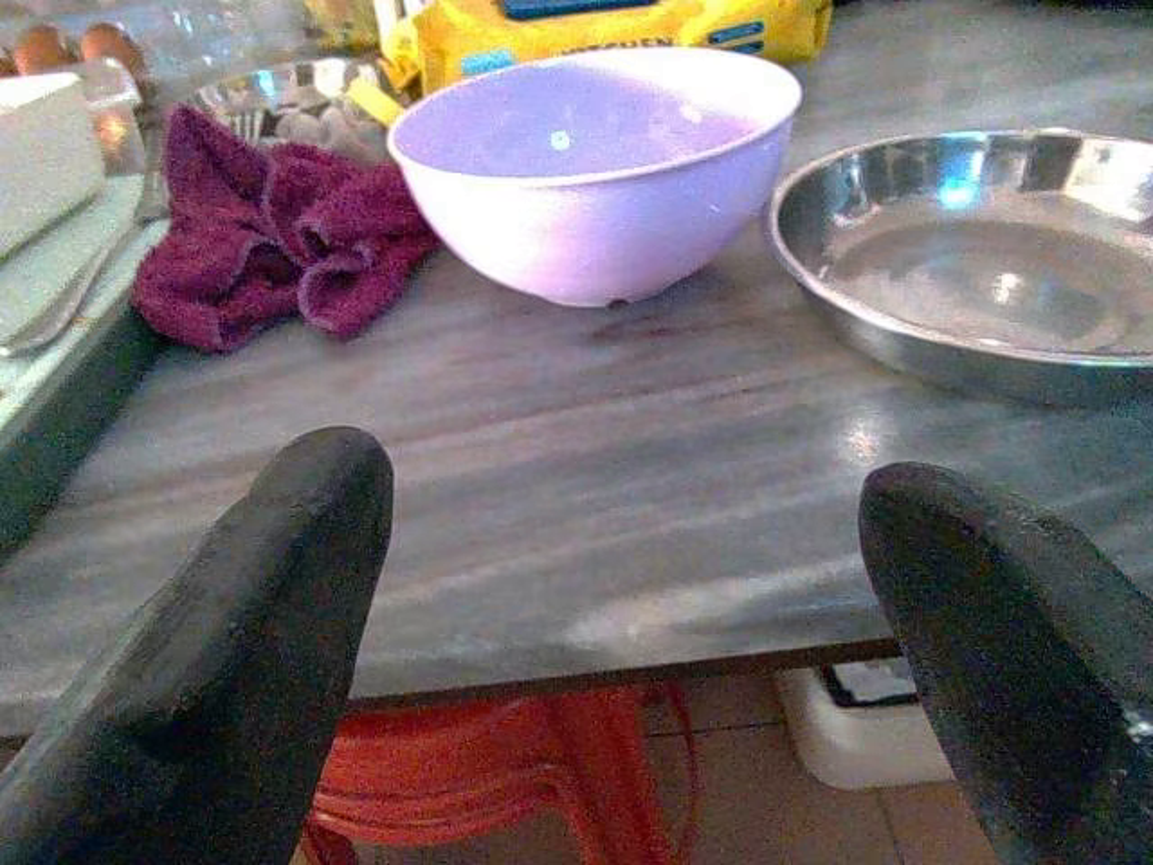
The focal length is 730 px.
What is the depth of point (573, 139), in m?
0.285
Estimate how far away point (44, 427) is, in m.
0.212
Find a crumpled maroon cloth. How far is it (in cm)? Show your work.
Pixel: (272, 244)
Edge pixels: (170, 221), (406, 287)
Size in the image = sqrt((406 - 170)^2 + (287 - 221)^2) = 245 px
True size: about 9.8 cm
Depth = focal length * true size / size in the image = 730 * 9.8 / 245 = 29.2 cm
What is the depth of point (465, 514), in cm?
19.2
